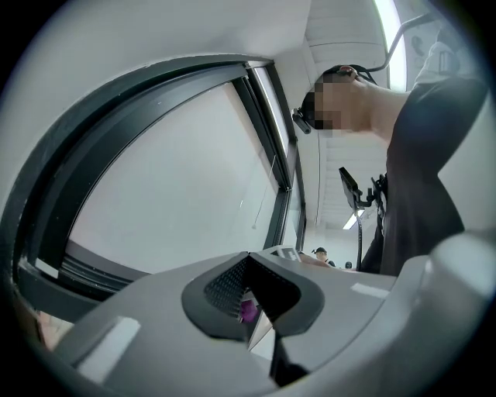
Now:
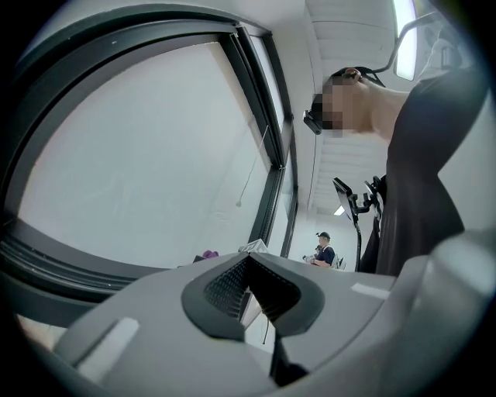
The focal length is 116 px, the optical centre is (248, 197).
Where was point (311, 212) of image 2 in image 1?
[319, 227]
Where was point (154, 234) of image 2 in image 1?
[190, 252]
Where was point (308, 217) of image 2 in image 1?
[317, 232]
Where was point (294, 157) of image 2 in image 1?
[300, 175]
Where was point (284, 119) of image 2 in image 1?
[289, 141]
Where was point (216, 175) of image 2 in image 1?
[235, 203]
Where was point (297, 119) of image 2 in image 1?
[300, 140]
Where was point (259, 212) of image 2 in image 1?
[269, 231]
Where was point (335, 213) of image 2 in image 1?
[345, 227]
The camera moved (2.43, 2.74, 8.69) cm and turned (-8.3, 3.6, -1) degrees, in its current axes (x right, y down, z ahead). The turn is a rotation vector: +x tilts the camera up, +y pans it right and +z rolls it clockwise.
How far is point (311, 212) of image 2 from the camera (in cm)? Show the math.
Match in image 1: (319, 227)
Lens distortion: too large to triangulate
Estimated depth: about 388.2 cm
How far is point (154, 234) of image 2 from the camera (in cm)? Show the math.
Match in image 1: (190, 252)
Lens distortion: too large to triangulate
Estimated depth: about 21.4 cm
